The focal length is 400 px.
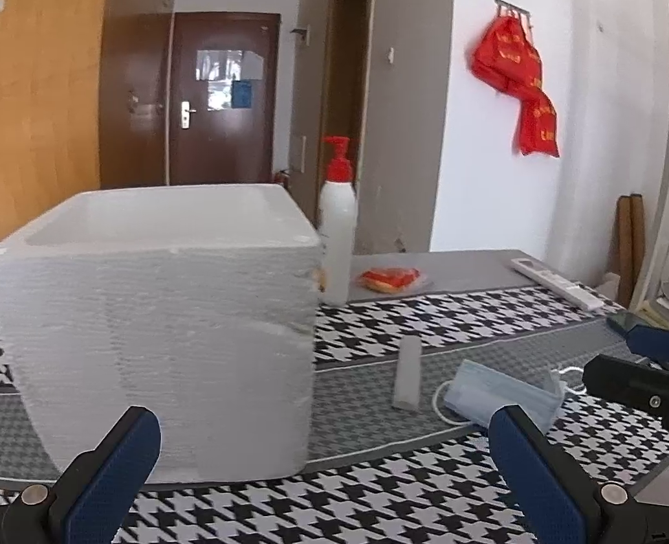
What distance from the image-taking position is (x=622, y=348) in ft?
1.384

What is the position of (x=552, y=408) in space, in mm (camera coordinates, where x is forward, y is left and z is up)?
(259, -167, -101)

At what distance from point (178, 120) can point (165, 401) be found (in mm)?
3816

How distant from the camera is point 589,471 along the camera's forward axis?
0.240 metres

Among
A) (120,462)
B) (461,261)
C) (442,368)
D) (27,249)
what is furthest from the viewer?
(461,261)

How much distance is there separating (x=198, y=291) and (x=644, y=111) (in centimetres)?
271.8

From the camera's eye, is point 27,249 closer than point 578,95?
Yes

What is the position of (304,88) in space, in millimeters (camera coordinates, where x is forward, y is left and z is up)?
(3264, 256, 1629)

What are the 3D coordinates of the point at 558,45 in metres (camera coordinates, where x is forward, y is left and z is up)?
(1.432, -1.054, 1.078)

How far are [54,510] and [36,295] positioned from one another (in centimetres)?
13.8

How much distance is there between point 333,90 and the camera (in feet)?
8.836

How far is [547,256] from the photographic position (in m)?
1.861

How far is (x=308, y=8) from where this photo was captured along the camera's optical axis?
3029 millimetres

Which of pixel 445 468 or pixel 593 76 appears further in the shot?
pixel 593 76

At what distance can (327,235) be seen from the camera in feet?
1.496

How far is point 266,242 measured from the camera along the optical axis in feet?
0.587

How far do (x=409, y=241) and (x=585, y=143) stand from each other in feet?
3.626

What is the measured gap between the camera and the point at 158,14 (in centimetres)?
218.4

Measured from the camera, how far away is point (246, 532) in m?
0.196

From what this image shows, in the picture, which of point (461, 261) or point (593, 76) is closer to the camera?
point (461, 261)

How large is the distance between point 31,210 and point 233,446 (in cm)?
145.6

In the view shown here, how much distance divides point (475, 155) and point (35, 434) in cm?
164.0

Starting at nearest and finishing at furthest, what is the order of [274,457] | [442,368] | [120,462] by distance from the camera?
[120,462], [274,457], [442,368]
